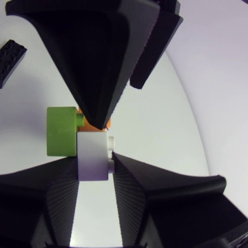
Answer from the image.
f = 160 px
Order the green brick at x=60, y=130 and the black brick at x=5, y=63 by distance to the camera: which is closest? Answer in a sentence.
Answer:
Pretty sure it's the green brick.
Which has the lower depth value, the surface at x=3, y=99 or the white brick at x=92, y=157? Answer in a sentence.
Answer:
The white brick at x=92, y=157 is closer to the camera.
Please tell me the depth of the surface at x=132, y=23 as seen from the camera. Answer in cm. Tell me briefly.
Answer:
Close to 4 centimetres.
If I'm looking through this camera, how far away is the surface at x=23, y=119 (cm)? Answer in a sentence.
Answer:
The surface at x=23, y=119 sits about 16 centimetres away.
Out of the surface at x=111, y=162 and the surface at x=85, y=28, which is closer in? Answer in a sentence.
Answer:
The surface at x=85, y=28 is closest.
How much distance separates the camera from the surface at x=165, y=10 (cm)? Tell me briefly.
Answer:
Roughly 10 centimetres from the viewpoint.
